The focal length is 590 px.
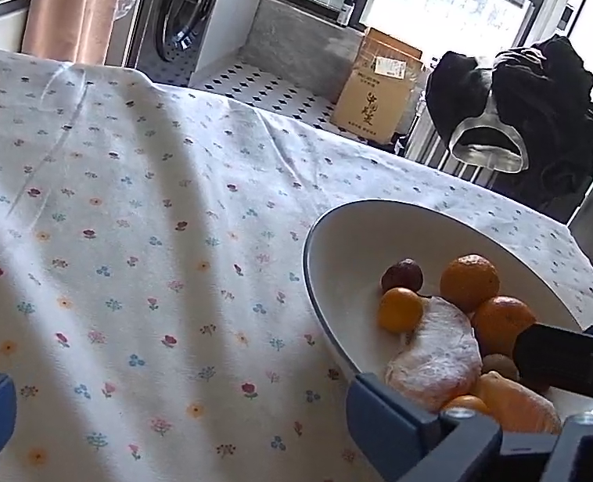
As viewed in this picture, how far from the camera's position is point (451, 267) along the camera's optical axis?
361mm

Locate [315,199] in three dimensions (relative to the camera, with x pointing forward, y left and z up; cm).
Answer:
(42.6, -1.4, 3.0)

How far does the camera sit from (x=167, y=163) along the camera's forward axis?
0.38 m

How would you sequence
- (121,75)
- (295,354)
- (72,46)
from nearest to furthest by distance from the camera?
(295,354) → (121,75) → (72,46)

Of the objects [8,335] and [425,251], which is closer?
[8,335]

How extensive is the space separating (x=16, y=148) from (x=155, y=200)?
0.10 meters

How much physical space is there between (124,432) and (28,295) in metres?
0.08

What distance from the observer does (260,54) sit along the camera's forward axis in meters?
2.84

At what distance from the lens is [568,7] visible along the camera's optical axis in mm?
2314

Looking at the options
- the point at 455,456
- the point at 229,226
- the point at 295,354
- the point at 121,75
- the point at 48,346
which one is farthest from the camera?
the point at 121,75

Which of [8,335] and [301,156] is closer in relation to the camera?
[8,335]

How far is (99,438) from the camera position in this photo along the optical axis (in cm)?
20.0

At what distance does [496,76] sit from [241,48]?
1811 mm

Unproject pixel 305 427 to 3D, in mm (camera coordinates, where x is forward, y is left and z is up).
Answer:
(258, -6, -85)

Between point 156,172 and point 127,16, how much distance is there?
4.297 feet

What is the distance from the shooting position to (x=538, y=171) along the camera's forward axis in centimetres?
120.5

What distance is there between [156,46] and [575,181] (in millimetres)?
1288

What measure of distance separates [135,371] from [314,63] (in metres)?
2.74

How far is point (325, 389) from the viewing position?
283 millimetres

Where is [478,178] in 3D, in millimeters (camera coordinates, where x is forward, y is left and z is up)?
(1347, -441, 146)

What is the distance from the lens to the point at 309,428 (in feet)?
0.85

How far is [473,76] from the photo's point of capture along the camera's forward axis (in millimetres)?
1239

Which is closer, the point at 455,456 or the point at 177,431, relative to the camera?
the point at 455,456
